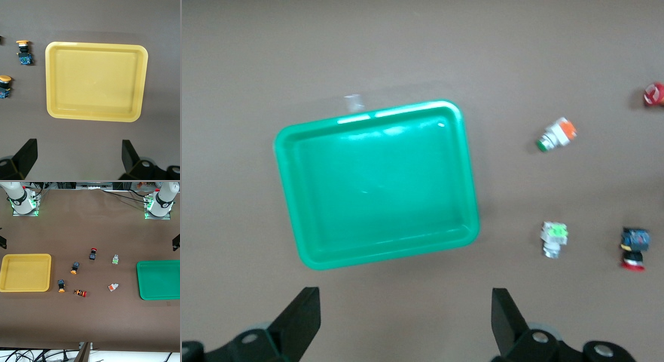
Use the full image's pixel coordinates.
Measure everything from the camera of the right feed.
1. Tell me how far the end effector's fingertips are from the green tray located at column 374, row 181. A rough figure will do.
39 centimeters
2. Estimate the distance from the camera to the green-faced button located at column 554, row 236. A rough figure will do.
54 centimeters
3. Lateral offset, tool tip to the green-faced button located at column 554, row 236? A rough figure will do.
right 25 centimeters
